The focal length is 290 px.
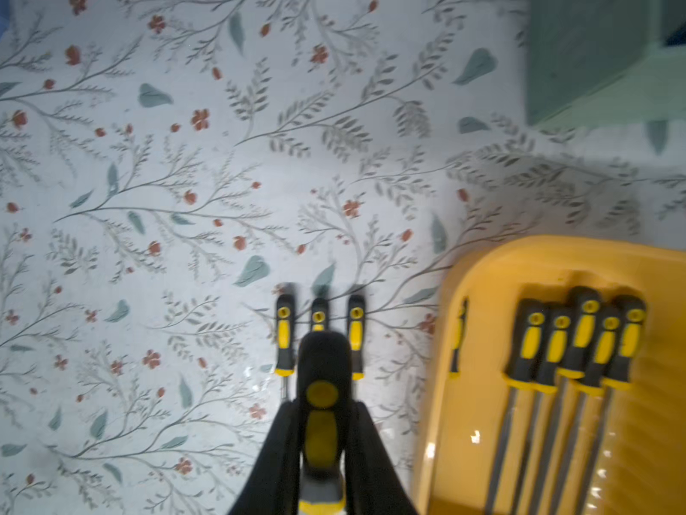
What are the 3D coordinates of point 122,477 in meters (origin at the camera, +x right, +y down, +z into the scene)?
(-0.208, 0.193, 0.262)

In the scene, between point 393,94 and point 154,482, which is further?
point 154,482

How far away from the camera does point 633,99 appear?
0.566 ft

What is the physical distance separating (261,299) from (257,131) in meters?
0.130

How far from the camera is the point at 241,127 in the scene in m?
0.233

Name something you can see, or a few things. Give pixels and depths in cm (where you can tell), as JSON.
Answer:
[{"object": "file", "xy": [320, 352], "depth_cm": 7.6}, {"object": "storage box", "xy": [502, 254]}]

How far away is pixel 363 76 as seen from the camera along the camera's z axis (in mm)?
225

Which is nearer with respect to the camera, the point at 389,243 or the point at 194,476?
the point at 389,243

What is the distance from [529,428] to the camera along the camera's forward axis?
23.4 centimetres

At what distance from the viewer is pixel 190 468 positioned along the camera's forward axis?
10.09 inches

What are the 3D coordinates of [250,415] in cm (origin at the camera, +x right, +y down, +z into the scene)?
(-8.1, 12.8, 24.9)

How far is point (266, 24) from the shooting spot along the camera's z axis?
0.226 metres

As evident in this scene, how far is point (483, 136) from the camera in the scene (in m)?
0.223

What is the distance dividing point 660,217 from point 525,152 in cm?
10.4

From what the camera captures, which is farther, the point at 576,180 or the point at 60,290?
the point at 60,290

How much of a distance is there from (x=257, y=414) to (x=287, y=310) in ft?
0.315

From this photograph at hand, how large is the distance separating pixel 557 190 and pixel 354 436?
0.774 feet

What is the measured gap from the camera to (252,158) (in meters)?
0.234
